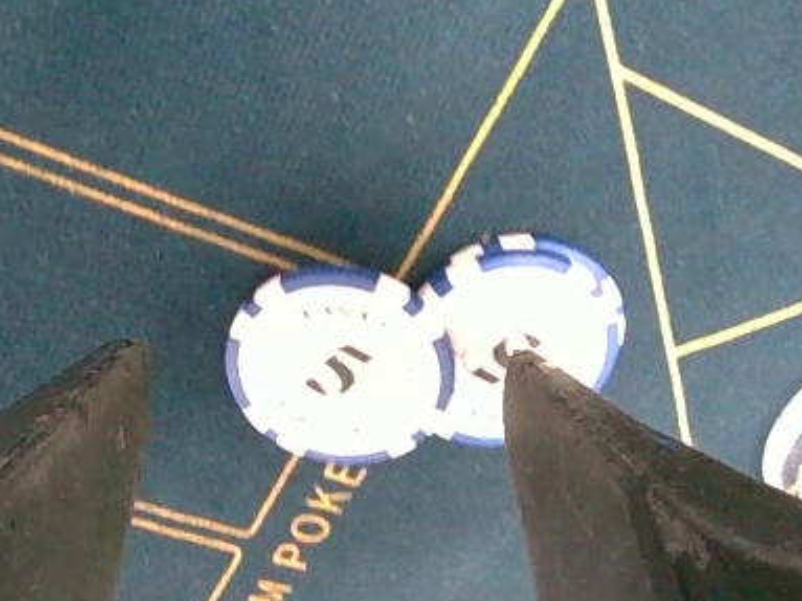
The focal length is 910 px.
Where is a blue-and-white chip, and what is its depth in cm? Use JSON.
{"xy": [336, 357], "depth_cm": 15.5}
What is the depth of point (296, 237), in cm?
15.2
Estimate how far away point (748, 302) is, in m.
0.167
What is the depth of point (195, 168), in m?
0.144
